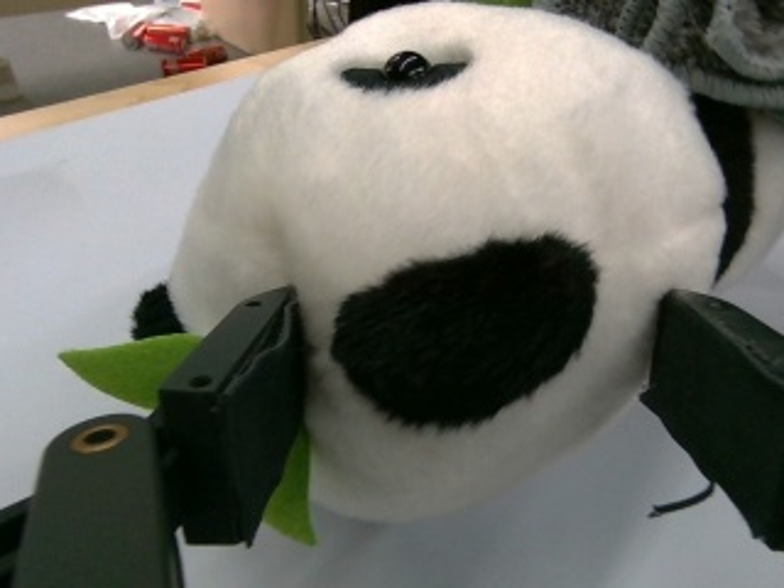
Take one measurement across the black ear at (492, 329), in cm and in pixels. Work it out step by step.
Physical size ≈ 4.6 cm
Opposite edges: (345, 372), (595, 300)
Apparent size = sqrt((595 - 345)^2 + (372 - 300)^2) = 260 px
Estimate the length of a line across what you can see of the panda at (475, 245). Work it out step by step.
Physical size ≈ 11.1 cm
Opposite edges: (276, 66), (637, 391)
Apparent size = sqrt((637 - 276)^2 + (391 - 66)^2) = 486 px
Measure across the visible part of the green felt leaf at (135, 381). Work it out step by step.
Physical size ≈ 1.3 cm
Opposite edges: (129, 344), (139, 404)
Apparent size = sqrt((139 - 129)^2 + (404 - 344)^2) = 61 px
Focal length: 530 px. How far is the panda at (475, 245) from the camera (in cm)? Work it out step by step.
Depth = focal length * physical size / apparent size = 530 * 11.1 / 486 = 12.1 cm
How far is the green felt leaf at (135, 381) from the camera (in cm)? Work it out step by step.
Depth = focal length * physical size / apparent size = 530 * 1.3 / 61 = 11.3 cm
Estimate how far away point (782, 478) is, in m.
0.069
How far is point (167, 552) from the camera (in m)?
0.050
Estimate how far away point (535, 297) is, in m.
0.101
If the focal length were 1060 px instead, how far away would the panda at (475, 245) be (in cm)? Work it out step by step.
Depth = focal length * physical size / apparent size = 1060 * 11.1 / 486 = 24.2 cm
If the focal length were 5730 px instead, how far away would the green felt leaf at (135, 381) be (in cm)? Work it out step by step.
Depth = focal length * physical size / apparent size = 5730 * 1.3 / 61 = 122.1 cm
